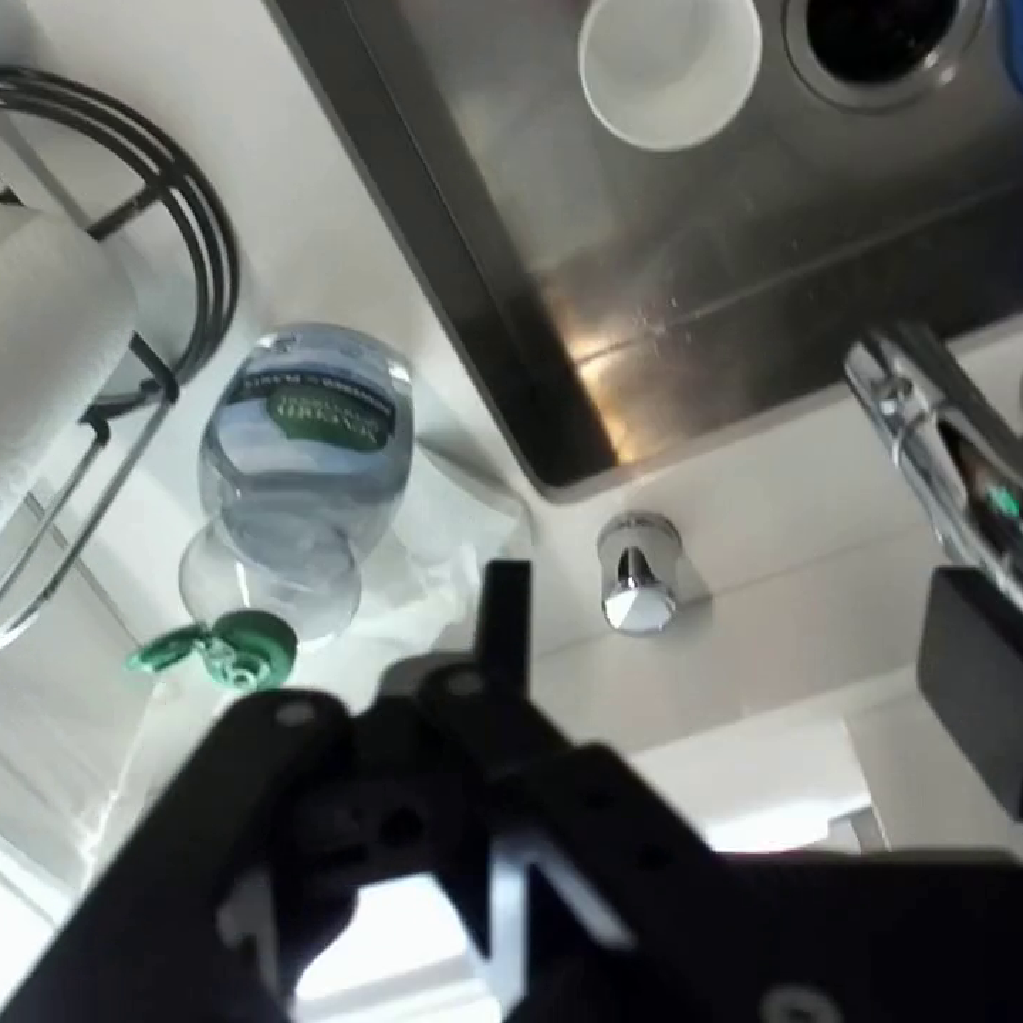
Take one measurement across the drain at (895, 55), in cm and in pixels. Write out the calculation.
Real size: about 10.2 cm
Opposite edges: (789, 55), (962, 55)
Size in pixels = 962 - 789 = 173 px
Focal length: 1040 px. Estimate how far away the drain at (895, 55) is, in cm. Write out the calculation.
Distance from the camera = focal length * real size / size in pixels = 1040 * 10.2 / 173 = 61.3 cm
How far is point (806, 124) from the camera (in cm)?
63.1
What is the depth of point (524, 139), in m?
0.633
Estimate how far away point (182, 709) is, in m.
0.643
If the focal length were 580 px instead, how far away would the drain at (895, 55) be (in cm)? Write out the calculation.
Distance from the camera = focal length * real size / size in pixels = 580 * 10.2 / 173 = 34.2 cm
